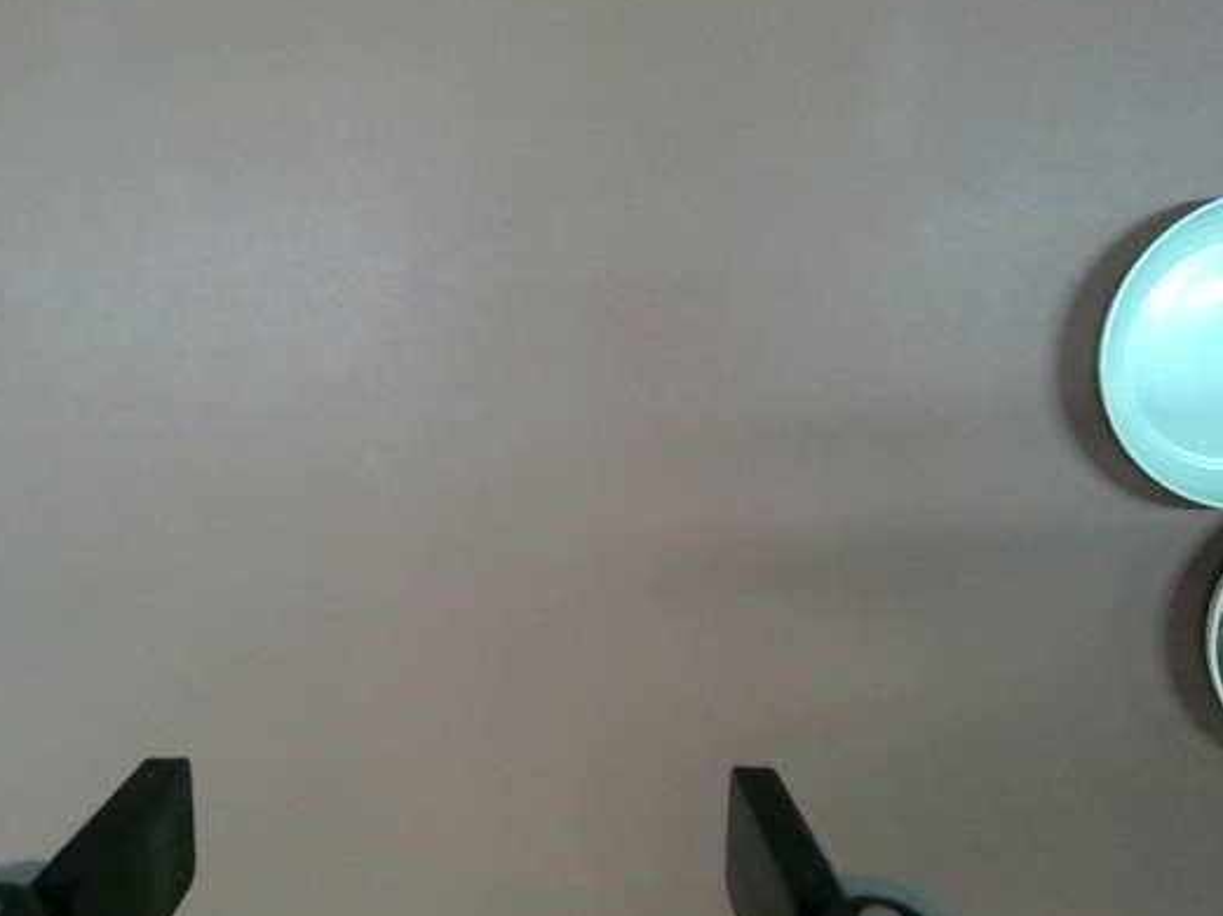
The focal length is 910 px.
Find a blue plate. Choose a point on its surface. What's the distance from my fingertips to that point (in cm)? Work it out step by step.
Where the fingertips would meet: pixel (462, 812), depth ~ 16.4 cm
Blue plate: pixel (1181, 339), depth ~ 56.9 cm
Ahead = object depth - fingertip depth = 56.9 - 16.4 = 40.5 cm
Right of the fingertips ~ 42.9 cm
Down from the fingertips ~ -14.3 cm
Total distance = sqrt(ahead**2 + right**2 + down**2) = sqrt(40.5**2 + 42.9**2 + (-14.3)**2) = 60.7 cm
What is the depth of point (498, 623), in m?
0.622
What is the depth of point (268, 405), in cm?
60.9
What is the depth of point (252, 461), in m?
0.615
